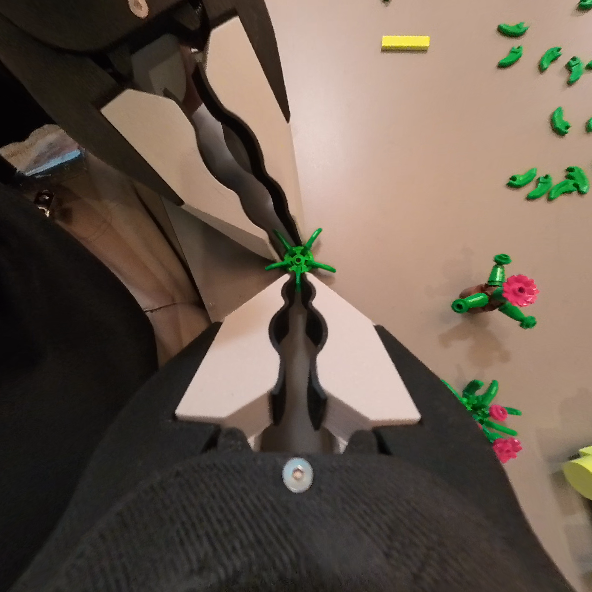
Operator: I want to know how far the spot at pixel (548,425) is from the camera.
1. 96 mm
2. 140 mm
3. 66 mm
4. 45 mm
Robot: 2
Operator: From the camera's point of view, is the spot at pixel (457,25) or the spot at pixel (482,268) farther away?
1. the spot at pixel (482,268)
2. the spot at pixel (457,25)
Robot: 2
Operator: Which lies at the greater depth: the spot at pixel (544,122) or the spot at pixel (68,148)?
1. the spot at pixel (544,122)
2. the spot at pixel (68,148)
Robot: 2
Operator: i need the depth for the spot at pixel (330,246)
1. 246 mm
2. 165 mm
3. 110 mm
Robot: 2
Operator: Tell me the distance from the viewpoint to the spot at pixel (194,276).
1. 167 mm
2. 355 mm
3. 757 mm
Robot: 1
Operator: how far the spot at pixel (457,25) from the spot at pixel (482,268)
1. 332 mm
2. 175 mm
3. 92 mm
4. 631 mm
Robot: 2
